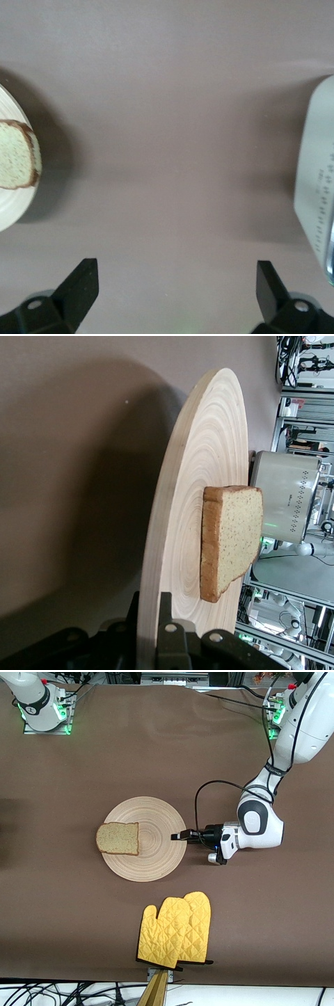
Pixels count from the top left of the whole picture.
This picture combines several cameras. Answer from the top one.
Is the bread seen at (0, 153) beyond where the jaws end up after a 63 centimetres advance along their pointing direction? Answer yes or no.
No
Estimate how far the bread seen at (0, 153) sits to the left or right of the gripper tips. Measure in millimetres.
Left by 317 millimetres
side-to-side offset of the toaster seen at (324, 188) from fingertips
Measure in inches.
Right by 6.3 inches
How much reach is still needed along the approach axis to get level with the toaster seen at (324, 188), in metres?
0.149 metres
